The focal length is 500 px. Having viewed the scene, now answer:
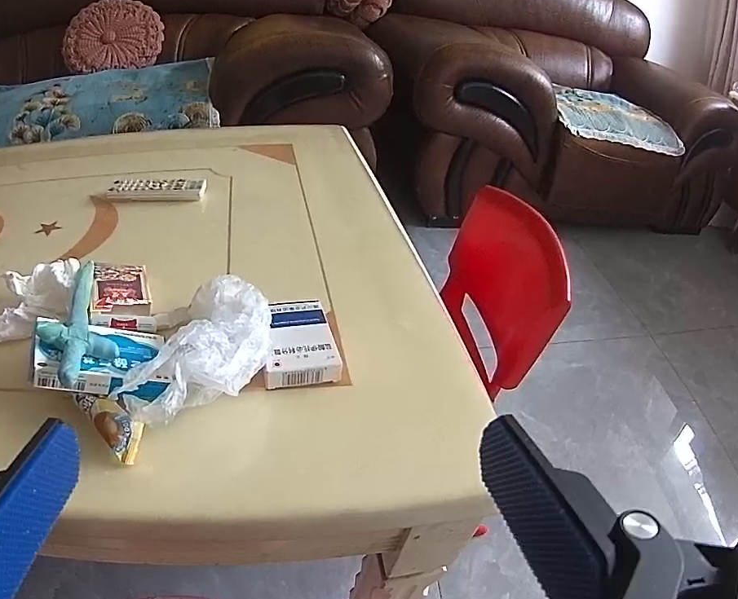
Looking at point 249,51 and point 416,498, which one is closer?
point 416,498

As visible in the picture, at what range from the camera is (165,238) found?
0.562 meters

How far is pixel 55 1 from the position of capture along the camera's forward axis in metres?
1.363

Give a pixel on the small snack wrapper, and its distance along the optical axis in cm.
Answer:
[113, 429], 30.6 cm

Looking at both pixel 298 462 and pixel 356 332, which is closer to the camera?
pixel 298 462

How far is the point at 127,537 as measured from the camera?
289 millimetres

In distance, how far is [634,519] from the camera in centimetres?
7.7

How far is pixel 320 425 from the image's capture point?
0.375 m

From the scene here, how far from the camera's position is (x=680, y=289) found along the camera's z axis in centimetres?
153.3

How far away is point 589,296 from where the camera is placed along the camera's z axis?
56.16 inches

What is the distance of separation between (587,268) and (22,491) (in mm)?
1684

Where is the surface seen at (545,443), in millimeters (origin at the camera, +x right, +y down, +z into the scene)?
(375, 296, 969)

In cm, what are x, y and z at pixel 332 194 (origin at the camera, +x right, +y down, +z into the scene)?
(-5.0, -14.8, 69.7)

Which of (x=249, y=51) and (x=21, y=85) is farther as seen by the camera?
(x=21, y=85)

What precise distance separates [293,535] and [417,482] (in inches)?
3.76

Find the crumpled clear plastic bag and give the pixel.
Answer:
(215, 347)

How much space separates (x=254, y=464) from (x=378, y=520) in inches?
3.83

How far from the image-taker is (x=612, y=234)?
1779mm

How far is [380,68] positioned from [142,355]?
3.696 feet
